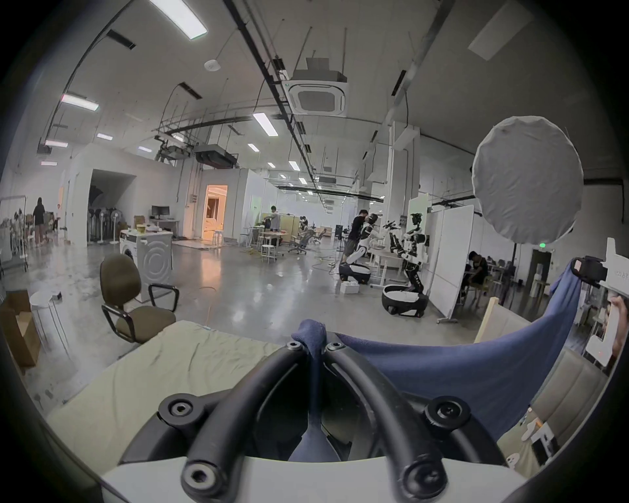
ok so pixel <235, 187> and pixel <469, 214>, which one is further away from the camera in this shot
Answer in a sentence. Answer: When pixel <235, 187> and pixel <469, 214> are compared by camera distance, the farther is pixel <235, 187>.
Identify the one closer to the camera: pixel <313, 315> or pixel <346, 125>. Answer in a sentence. Answer: Measured from the camera, the closer of pixel <313, 315> and pixel <346, 125> is pixel <313, 315>.
camera distance: pixel <261, 287> less than pixel <374, 240>? Answer: Yes.
What's the distance to pixel <258, 120> from the camera position? Answer in a sentence. Answer: From the look of it, pixel <258, 120> is 11.4 feet from the camera.
Estimate the true distance between pixel <313, 315> and pixel <374, 240>. Tell me briefly. Answer: The 3D distance between pixel <313, 315> and pixel <374, 240> comes to 8.0 feet.
